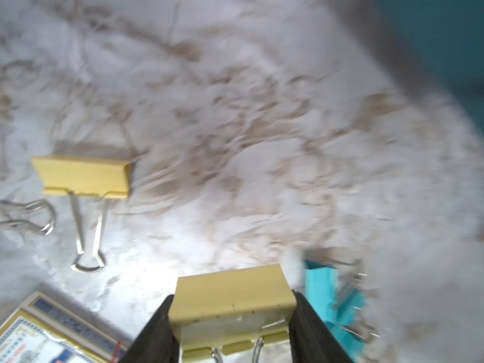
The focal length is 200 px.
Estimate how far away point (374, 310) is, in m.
0.218
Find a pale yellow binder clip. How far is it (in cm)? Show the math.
Pixel: (75, 177)
Edge pixels: (74, 270), (81, 157)
Apparent size = √((81 - 74)² + (270 - 157)²) = 113 px
Actual size ≈ 7.7 cm
Depth = focal length × actual size / apparent size = 200 × 7.7 / 113 = 13.6 cm
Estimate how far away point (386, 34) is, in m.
0.184
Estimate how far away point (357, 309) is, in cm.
19.3
